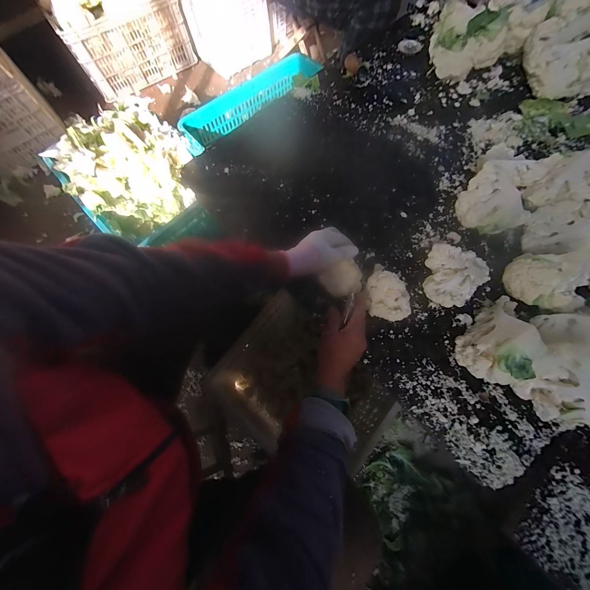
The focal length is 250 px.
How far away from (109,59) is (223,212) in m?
1.299

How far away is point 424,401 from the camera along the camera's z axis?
1.483 ft

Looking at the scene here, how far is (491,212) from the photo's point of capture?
451 mm

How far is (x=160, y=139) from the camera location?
77.3cm

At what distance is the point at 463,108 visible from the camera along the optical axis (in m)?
0.657

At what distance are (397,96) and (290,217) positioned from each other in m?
0.463

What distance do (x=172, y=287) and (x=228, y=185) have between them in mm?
392

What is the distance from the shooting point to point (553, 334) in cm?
43.7

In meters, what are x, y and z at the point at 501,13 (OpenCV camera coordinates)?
(0.465, -0.631, 0.565)

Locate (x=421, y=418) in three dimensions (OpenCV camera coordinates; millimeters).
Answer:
(224, 218, 446)

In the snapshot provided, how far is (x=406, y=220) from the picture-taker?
0.549 meters

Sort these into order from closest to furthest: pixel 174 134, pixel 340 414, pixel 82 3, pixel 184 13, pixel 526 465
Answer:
pixel 340 414 < pixel 526 465 < pixel 174 134 < pixel 82 3 < pixel 184 13

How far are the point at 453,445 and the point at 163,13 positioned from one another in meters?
1.924

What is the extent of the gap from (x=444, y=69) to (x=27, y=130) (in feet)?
5.254

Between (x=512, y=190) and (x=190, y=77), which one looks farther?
(x=190, y=77)

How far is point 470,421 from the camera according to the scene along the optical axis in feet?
1.440

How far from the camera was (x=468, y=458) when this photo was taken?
1.399ft

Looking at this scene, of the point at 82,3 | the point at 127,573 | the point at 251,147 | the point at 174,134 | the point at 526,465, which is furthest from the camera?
the point at 82,3

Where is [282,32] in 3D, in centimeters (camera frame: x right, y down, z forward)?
(-7.0, -144.9, 138.9)

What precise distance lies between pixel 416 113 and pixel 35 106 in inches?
57.98

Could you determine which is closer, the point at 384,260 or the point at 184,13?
the point at 384,260

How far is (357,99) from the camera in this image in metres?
0.674

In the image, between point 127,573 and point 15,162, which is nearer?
point 127,573
